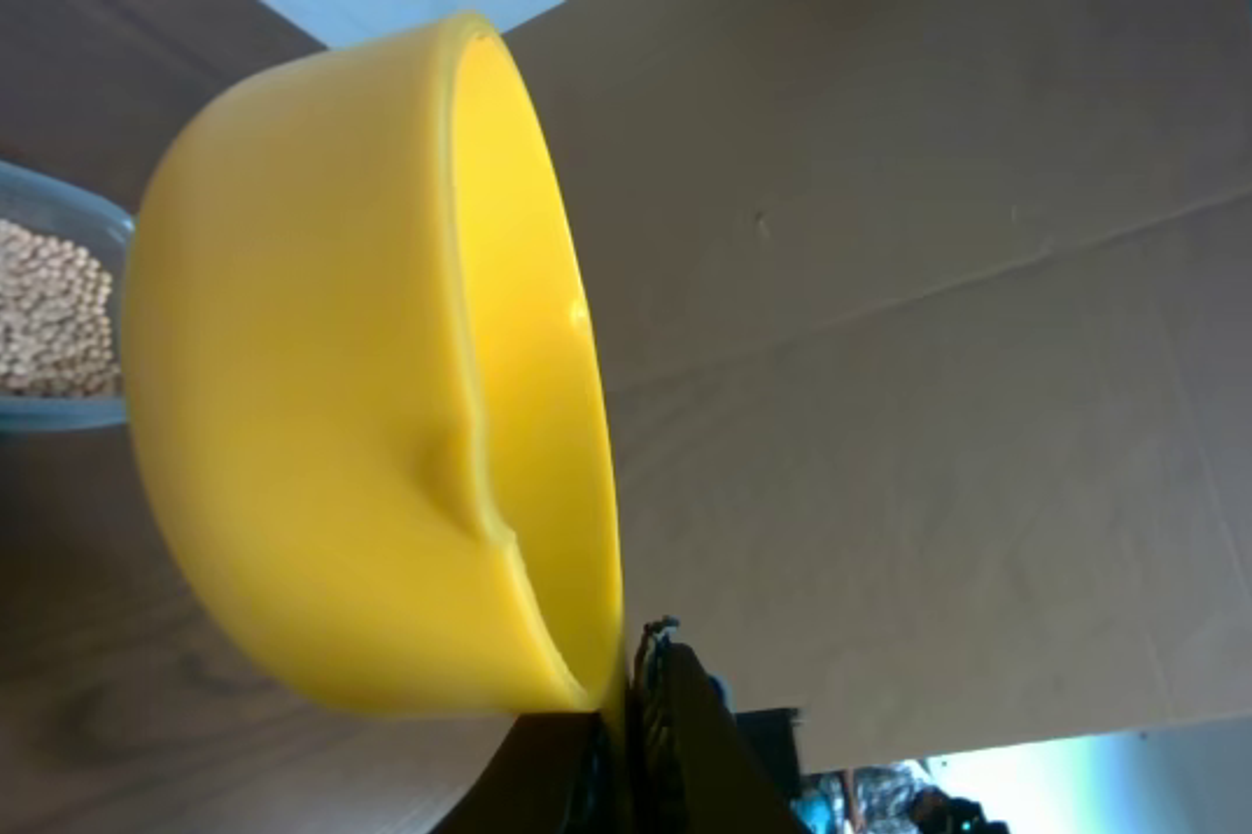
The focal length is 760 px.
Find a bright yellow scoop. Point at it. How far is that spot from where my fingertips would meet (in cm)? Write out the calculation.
Where the fingertips would meet: at (623, 688), depth ~ 9.5 cm
Bright yellow scoop: at (369, 404), depth ~ 6.9 cm
Forward = object depth - fingertip depth = 6.9 - 9.5 = -2.6 cm
Right of the fingertips ~ -2.3 cm
Down from the fingertips ~ -3.5 cm
Distance = sqrt(forward**2 + right**2 + down**2) = sqrt((-2.6)**2 + (-2.3)**2 + (-3.5)**2) = 4.9 cm
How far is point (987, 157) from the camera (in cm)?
63.7
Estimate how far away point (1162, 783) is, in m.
2.391
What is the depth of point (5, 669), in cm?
35.1
